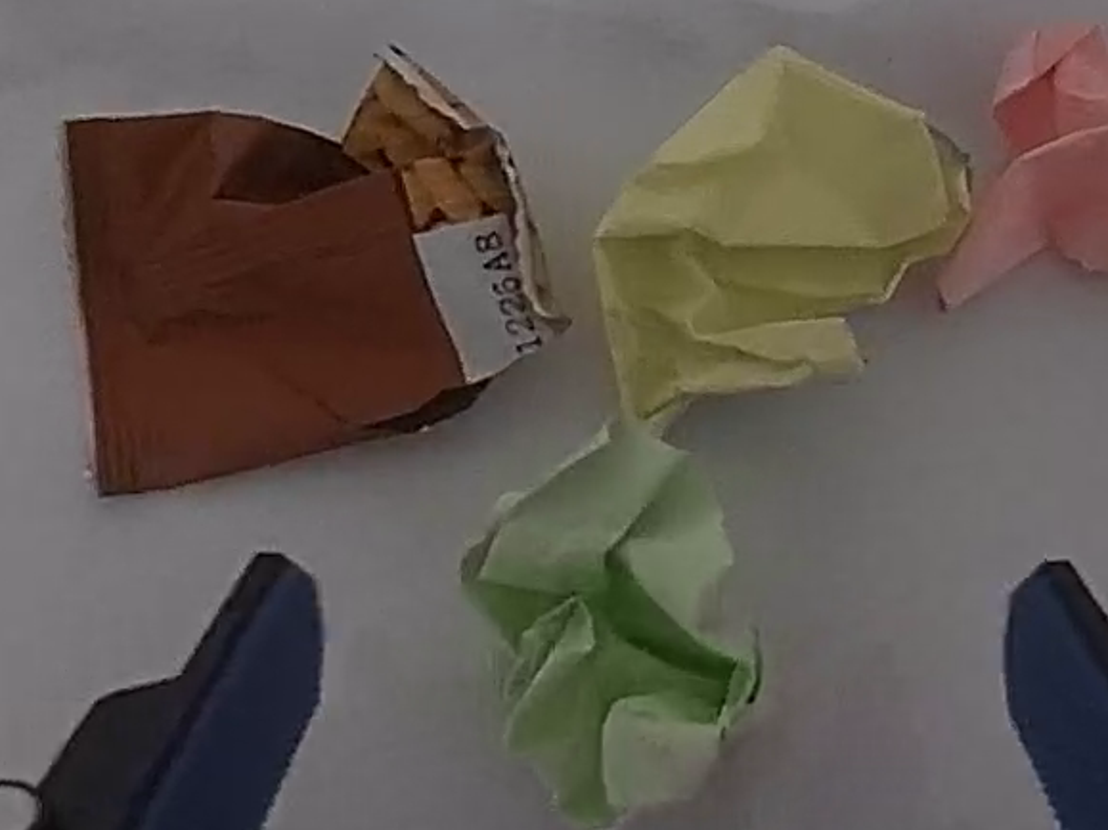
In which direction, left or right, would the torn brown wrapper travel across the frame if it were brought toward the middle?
right
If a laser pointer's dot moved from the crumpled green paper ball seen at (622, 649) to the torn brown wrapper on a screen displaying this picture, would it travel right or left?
left
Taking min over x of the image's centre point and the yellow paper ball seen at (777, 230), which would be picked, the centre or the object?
the centre
